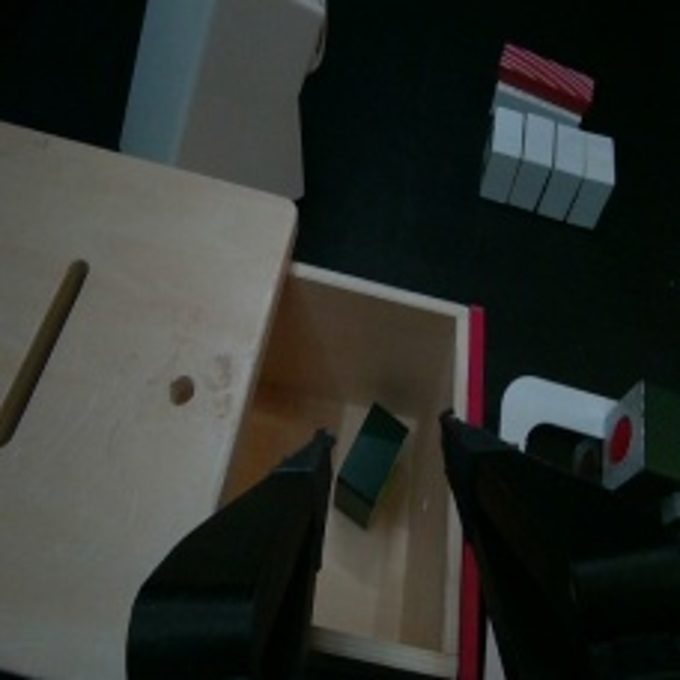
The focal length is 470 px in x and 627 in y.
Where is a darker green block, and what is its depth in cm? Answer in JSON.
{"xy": [368, 466], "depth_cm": 22.3}
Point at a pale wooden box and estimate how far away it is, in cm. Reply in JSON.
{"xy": [147, 317], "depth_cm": 16.7}
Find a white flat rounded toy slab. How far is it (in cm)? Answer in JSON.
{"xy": [538, 407], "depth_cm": 25.7}
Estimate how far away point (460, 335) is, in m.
0.194
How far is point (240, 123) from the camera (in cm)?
26.9
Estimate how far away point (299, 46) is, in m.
0.258
